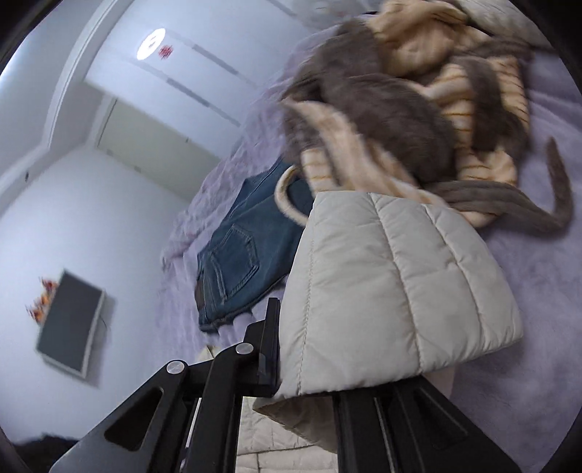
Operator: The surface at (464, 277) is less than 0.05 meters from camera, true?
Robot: No.
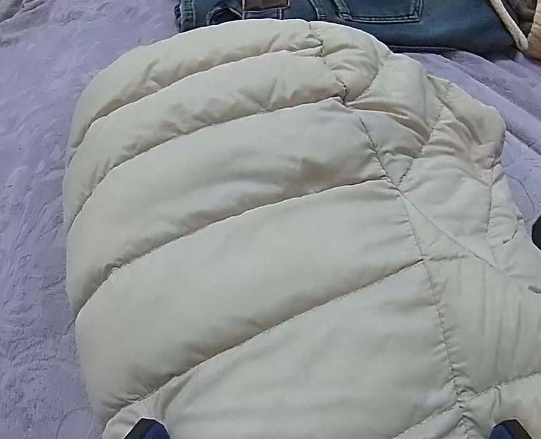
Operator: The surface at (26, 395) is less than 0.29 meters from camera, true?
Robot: Yes.
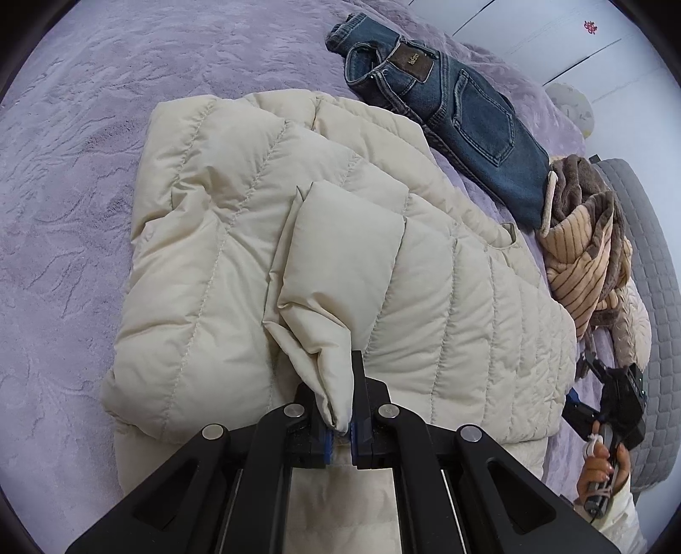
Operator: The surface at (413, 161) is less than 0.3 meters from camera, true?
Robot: Yes.
